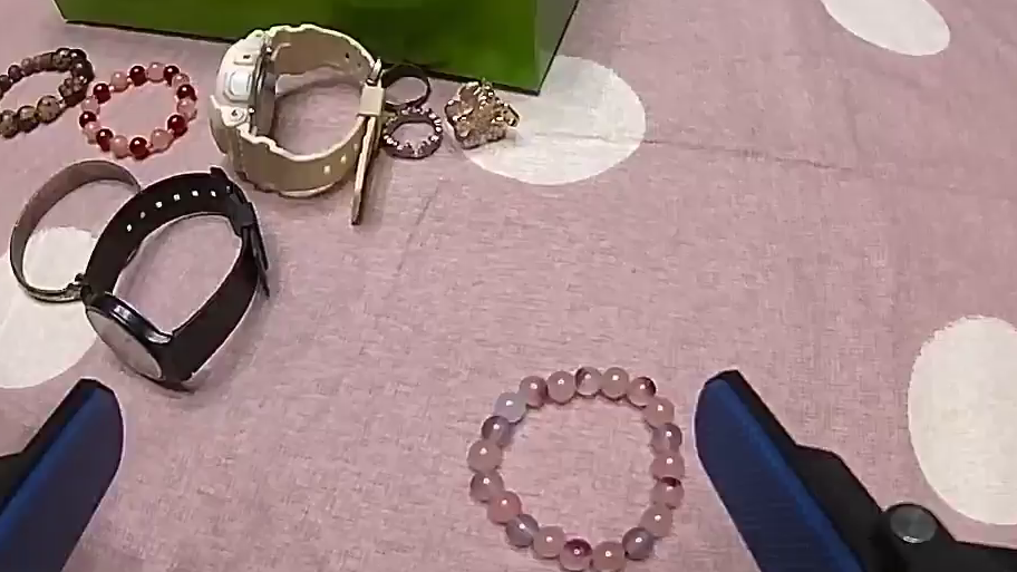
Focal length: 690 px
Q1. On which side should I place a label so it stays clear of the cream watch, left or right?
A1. right

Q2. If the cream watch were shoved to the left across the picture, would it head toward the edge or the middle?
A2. the edge

